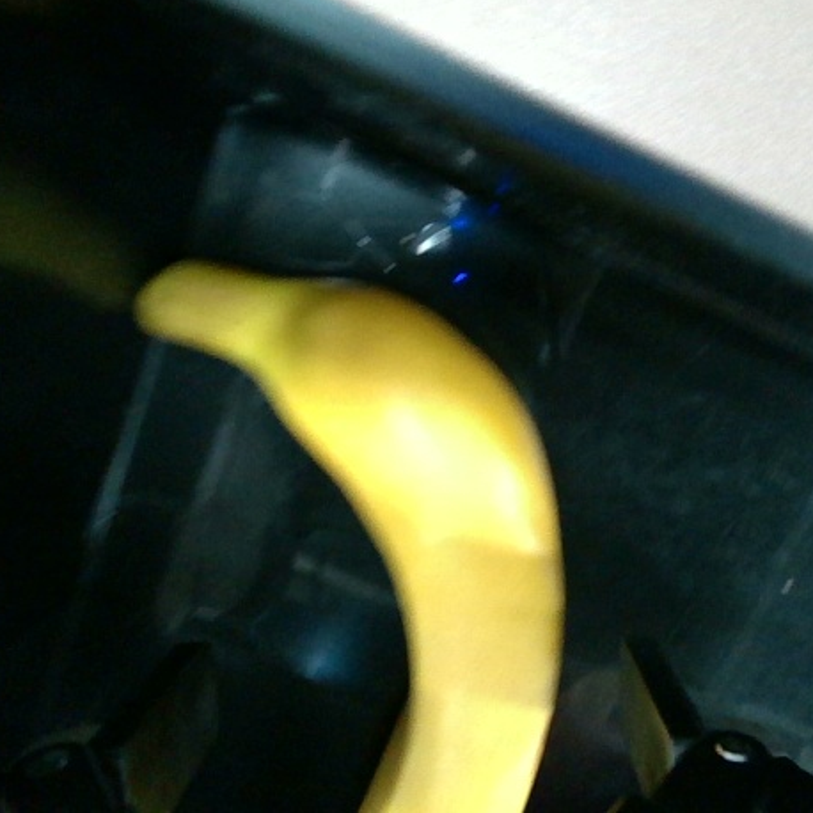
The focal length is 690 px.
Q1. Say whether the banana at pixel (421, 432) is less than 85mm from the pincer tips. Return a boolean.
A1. true

